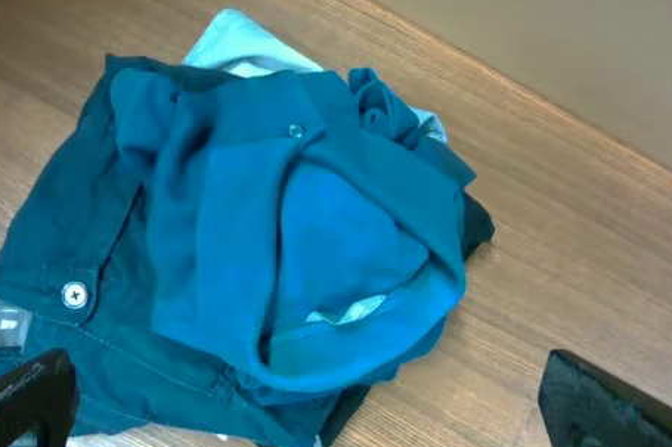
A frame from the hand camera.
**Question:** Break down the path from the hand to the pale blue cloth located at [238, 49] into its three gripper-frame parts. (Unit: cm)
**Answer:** Head 6.2 centimeters to the left, 1.2 centimeters up and 34.8 centimeters forward.

